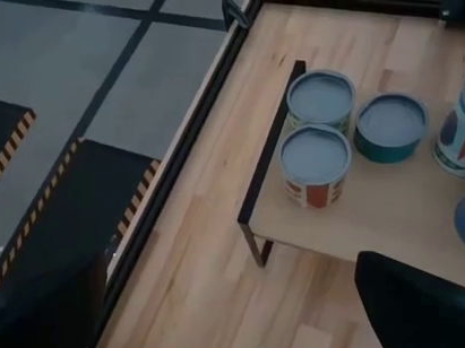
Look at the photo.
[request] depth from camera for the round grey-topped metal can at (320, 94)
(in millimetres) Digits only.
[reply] 364
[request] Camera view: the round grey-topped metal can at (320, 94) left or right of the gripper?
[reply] right
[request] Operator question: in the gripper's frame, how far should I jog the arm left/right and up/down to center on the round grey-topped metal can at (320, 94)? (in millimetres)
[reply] right 103 and up 37
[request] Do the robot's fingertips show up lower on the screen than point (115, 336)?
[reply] no
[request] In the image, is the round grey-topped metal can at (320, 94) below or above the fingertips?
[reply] above
